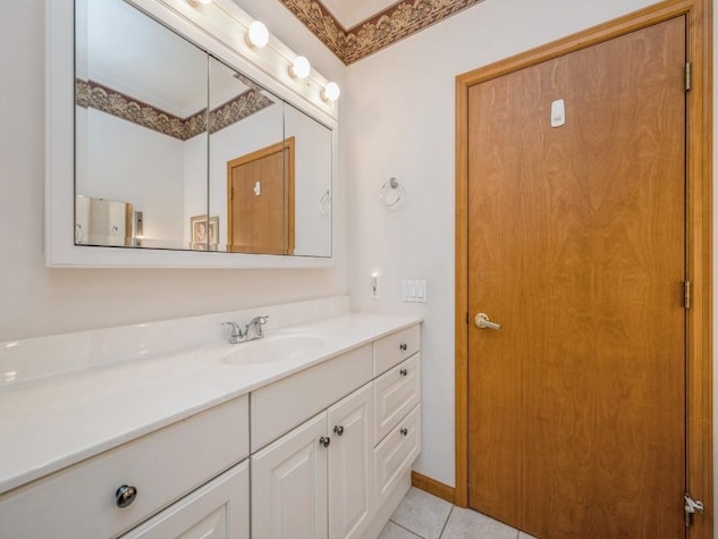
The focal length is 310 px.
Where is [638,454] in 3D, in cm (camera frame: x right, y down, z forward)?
(106, 70, 116)

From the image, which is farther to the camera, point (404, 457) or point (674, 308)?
point (404, 457)

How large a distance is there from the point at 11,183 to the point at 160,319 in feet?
1.68

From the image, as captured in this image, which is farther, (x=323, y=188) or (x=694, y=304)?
(x=323, y=188)

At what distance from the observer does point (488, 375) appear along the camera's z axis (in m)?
1.44

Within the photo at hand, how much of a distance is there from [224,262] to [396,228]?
2.99ft

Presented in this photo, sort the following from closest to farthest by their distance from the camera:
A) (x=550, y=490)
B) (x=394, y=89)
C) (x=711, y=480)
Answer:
(x=711, y=480) → (x=550, y=490) → (x=394, y=89)

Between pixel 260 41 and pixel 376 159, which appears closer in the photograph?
pixel 260 41

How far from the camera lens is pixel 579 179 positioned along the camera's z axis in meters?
1.23

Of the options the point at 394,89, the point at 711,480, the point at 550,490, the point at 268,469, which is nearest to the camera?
the point at 268,469

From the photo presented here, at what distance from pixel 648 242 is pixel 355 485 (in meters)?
1.39

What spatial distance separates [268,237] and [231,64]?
683mm

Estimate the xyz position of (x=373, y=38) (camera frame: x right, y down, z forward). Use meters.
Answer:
(0.09, -1.34, 1.77)

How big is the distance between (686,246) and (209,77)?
181 cm

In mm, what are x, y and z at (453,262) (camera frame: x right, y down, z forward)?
(465, -34, 1509)

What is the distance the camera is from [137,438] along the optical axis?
562 millimetres

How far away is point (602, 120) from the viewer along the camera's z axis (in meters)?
1.19

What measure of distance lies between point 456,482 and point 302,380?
3.75 feet

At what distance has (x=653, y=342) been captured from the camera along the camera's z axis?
1.13 metres

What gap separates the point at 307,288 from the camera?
164 centimetres

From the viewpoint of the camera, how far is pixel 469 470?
4.89 ft

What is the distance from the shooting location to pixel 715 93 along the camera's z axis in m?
1.02

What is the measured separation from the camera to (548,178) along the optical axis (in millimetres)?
1287
